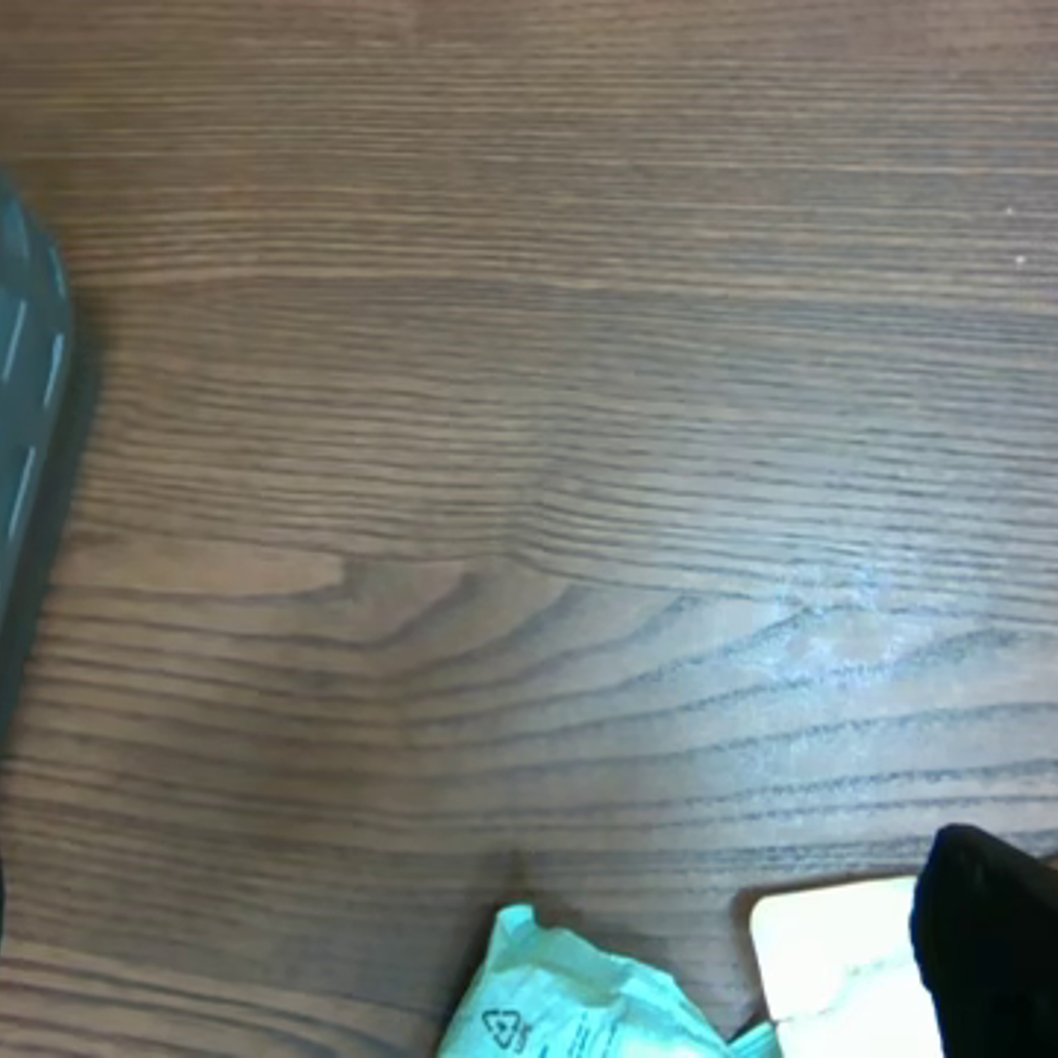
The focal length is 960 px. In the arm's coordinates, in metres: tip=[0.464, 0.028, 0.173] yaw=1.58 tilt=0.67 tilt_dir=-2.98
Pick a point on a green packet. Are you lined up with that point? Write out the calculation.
Green packet: at (568, 1000)
Going straight down, the gripper lands at: (518, 781)
Offset right in the image ≈ 0.014 m
Offset up in the image ≈ -0.052 m
Image right, in the arm's axes = (cos(yaw), sin(yaw)) = (cos(1.58), sin(1.58)) = (-0.009, 1.000)
Image up, in the arm's axes = (-sin(yaw), cos(yaw)) = (-1.000, -0.009)
Move = offset right × image right + offset up × image up = 0.014 × (-0.009, 1.000) + (-0.052) × (-1.000, -0.009) = (0.052, 0.014) m
Goal = tip + move = (0.464, 0.028) + (0.052, 0.014) = (0.516, 0.042) m
Distance to move = √(0.052² + 0.014²) = 0.054 m
Lined up (within 0.02 m)? 0.054 ≥ 0.02, so no
